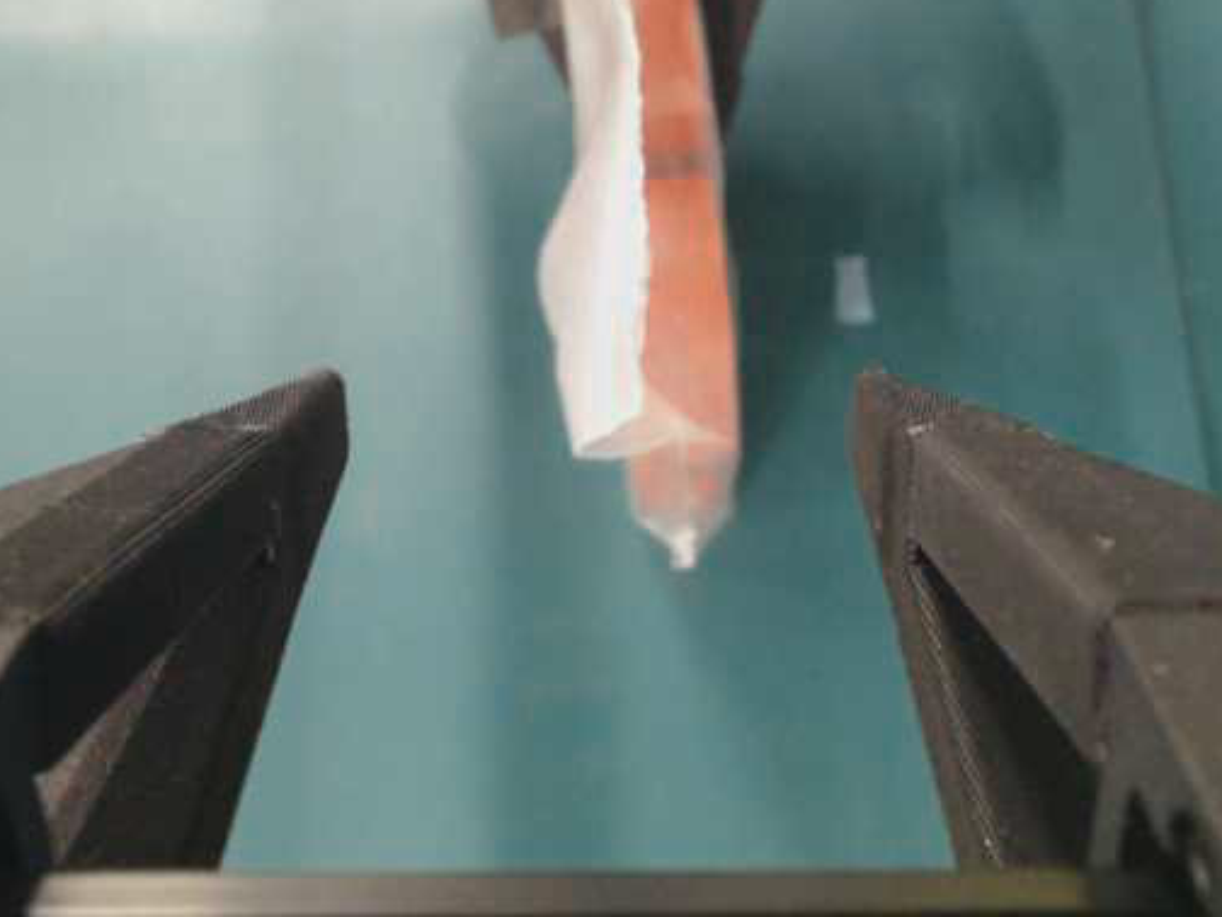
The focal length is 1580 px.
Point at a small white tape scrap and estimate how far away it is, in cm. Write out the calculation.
Position in the image: (859, 287)
Endpoints: (854, 255), (854, 326)
Apparent size = 326 - 255 = 71 px
Real size ~ 2.0 cm
Distance from the camera = focal length * real size / apparent size = 1580 * 2.0 / 71 = 44.5 cm
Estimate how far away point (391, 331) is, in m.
0.429
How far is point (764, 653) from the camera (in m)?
0.398
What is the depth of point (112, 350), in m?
0.434
